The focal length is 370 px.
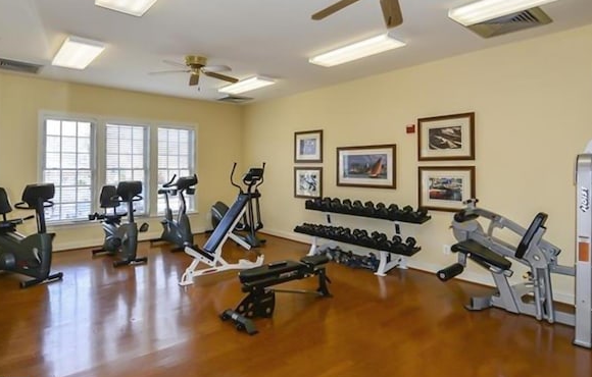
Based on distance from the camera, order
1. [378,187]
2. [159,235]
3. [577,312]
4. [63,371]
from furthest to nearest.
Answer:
[159,235] > [378,187] > [577,312] > [63,371]

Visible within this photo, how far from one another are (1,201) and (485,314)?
5779mm

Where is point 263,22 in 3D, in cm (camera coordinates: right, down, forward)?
(-31, -157, 347)

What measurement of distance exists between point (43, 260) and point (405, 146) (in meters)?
4.76

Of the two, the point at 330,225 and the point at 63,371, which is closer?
the point at 63,371

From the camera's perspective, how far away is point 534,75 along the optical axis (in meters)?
3.91

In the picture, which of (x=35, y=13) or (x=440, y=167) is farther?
(x=440, y=167)

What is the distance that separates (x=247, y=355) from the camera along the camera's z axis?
265cm

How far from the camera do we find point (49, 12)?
3.19 meters

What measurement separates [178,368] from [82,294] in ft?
6.71

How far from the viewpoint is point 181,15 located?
3.30 m

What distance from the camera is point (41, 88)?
5.64 m

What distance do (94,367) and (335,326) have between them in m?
1.86

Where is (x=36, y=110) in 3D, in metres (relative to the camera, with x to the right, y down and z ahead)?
(-4.04, -1.21, 5.61)

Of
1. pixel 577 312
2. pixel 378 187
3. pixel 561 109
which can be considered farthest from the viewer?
pixel 378 187

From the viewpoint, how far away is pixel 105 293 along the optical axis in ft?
12.8

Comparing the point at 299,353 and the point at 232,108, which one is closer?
the point at 299,353

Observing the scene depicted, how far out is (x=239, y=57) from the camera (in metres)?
4.54

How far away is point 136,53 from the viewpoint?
434 centimetres

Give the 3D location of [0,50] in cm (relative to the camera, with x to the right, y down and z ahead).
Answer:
(-348, -163, 425)

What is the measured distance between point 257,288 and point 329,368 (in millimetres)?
1040

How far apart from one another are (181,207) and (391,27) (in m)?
4.63

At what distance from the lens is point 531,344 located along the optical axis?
287 centimetres
